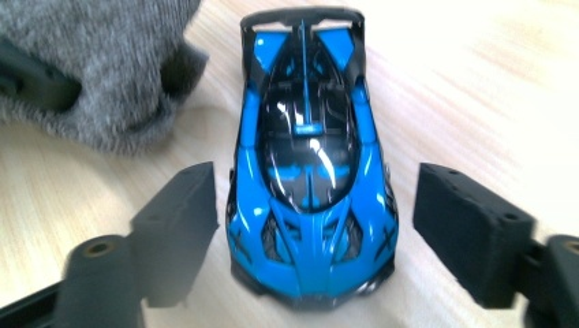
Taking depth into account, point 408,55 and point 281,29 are 0.09 metres apart.
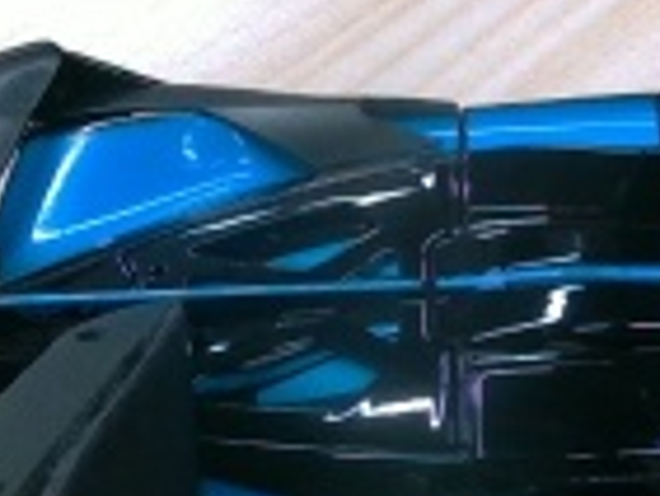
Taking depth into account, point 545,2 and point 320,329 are 0.09 metres apart.
